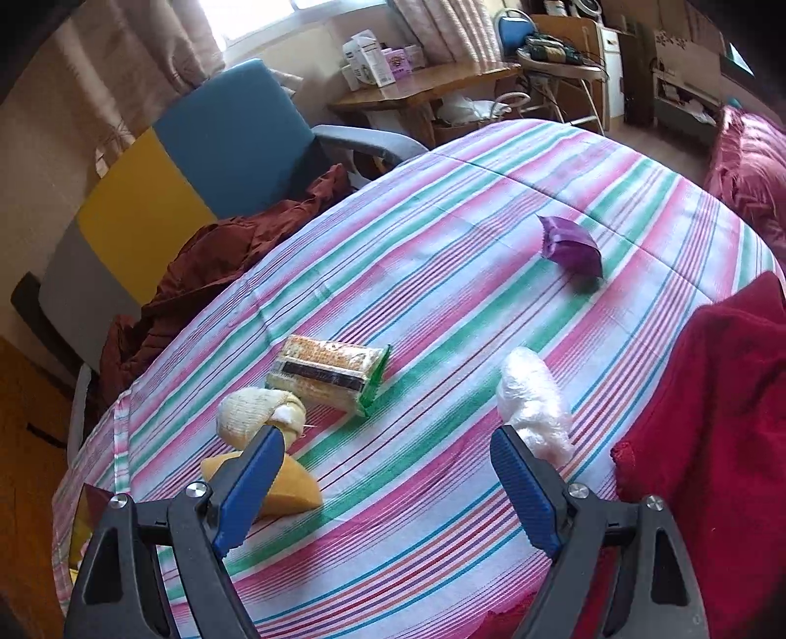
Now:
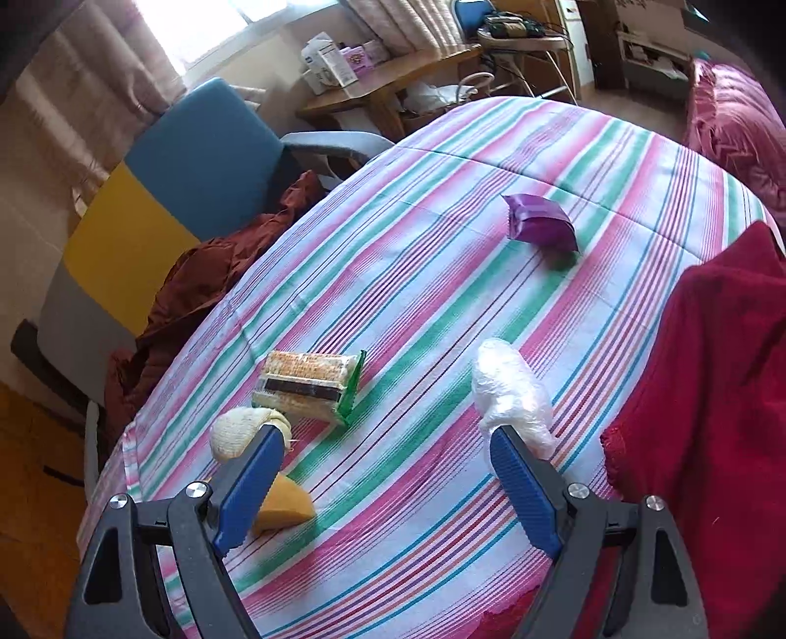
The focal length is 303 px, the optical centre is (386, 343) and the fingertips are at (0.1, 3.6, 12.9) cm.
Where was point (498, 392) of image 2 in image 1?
[527, 397]
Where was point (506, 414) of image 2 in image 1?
[533, 418]
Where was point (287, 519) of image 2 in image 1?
[291, 505]
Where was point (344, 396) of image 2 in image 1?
[367, 387]
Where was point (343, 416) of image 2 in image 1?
[364, 407]
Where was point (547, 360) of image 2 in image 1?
[567, 374]
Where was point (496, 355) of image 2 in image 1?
[526, 363]
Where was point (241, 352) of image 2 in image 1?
[256, 332]
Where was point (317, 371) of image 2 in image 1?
[340, 360]
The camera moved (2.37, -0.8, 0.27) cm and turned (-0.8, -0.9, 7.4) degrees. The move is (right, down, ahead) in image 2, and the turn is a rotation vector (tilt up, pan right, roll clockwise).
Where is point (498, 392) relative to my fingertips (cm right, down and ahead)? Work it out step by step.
Match in image 1: (527, 397)
Lens distortion: too large to triangulate
Depth ~ 14.4 cm
Right of the camera ~ 5.7 cm
Down from the camera ~ 2.5 cm
From the fingertips = (right, down, depth) - fingertips = (5.7, 2.5, 14.4) - (0.1, 3.6, 12.9) = (5.6, -1.1, 1.5) cm
Is that point where the fingertips would close? no
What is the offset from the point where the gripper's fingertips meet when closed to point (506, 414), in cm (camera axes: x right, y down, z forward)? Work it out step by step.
Match in image 1: (533, 418)
Lens distortion: too large to triangulate
Depth ~ 13.6 cm
Right of the camera ~ 5.8 cm
Down from the camera ~ 3.4 cm
From the fingertips = (right, down, depth) - fingertips = (5.8, 3.4, 13.6) - (0.1, 3.6, 12.9) = (5.7, -0.2, 0.7) cm
Is that point where the fingertips would close? no
